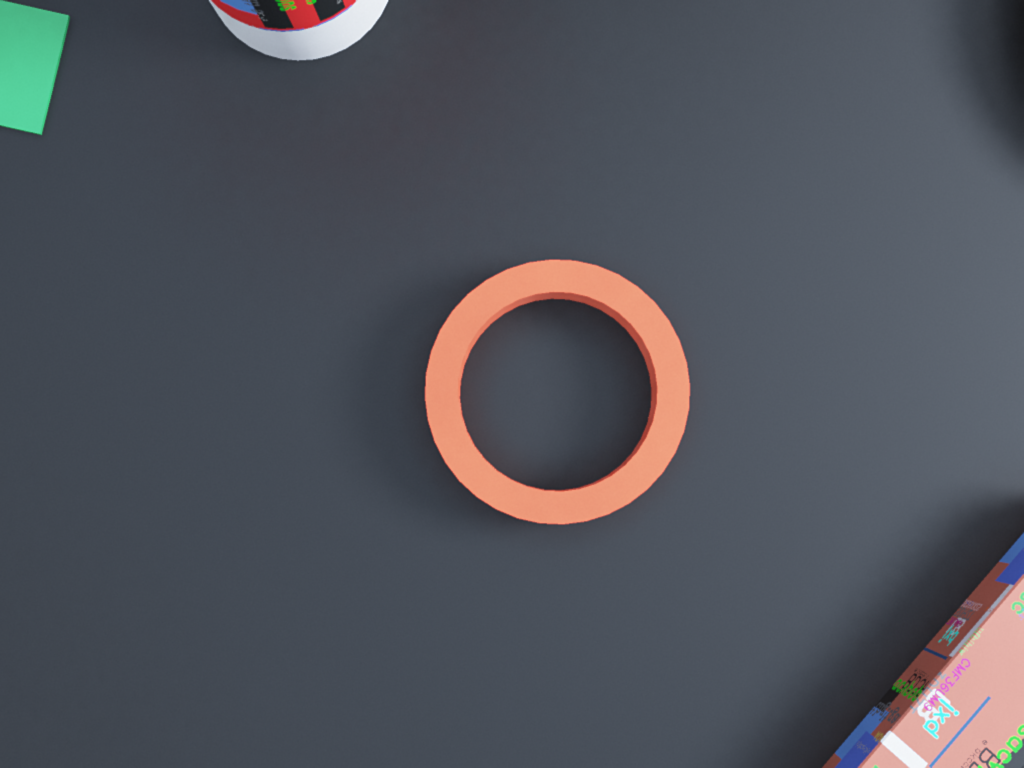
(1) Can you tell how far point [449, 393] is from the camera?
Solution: That's 22.5 inches.
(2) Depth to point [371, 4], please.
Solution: Around 22.9 inches.
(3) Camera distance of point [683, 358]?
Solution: The camera is 22.5 inches from point [683, 358].
